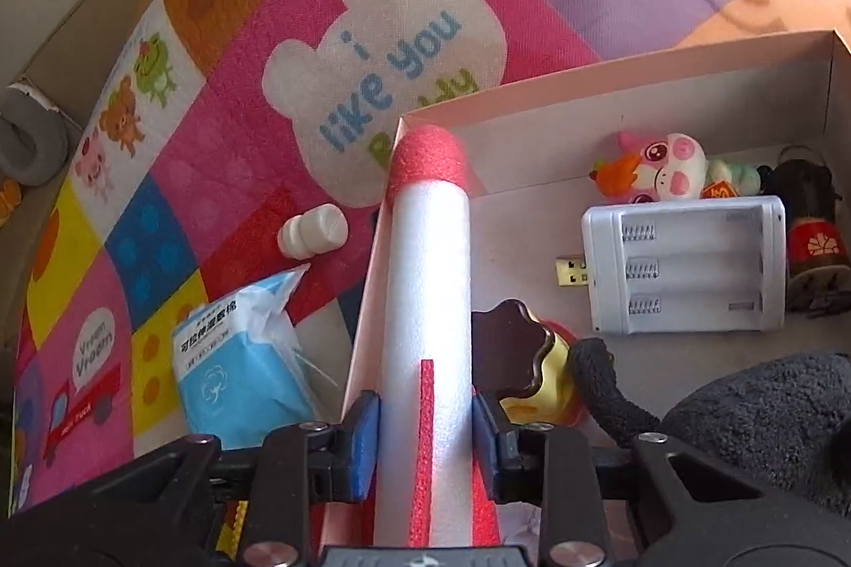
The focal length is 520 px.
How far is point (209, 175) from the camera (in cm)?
34.9
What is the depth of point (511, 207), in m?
0.247
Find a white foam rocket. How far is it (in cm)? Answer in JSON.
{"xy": [427, 263], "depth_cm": 14.6}
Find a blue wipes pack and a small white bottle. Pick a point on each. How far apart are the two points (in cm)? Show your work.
Blue wipes pack: pixel (242, 368), depth ≈ 22.7 cm
Small white bottle: pixel (312, 232), depth ≈ 28.4 cm
Difference in the image plane ≈ 7.0 cm
Depth difference = 28.4 − 22.7 = 5.7 cm
Total distance = √(difference in the image plane² + depth difference²) = √(7.0² + 5.7²) = 9.0 cm
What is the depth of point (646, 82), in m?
0.186
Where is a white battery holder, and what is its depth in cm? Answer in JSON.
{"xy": [688, 270], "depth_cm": 16.5}
